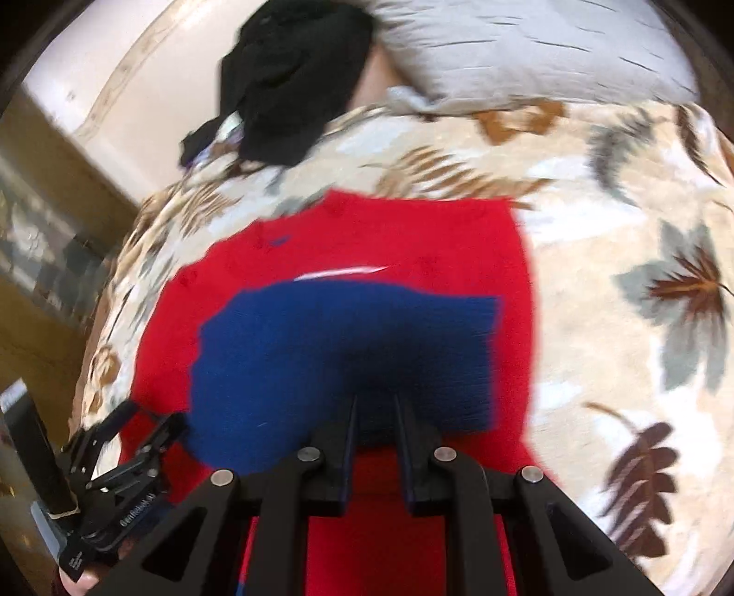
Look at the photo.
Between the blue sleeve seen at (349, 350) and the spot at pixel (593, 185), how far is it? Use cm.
approx 24.5 cm
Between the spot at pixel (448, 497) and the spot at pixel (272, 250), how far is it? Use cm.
approx 24.9 cm
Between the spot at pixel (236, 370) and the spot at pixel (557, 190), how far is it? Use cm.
approx 28.1 cm
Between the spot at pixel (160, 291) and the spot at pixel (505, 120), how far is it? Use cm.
approx 50.1 cm
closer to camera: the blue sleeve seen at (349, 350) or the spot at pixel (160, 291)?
Looks like the blue sleeve seen at (349, 350).
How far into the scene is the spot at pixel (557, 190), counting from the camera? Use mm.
The depth is 187 mm.
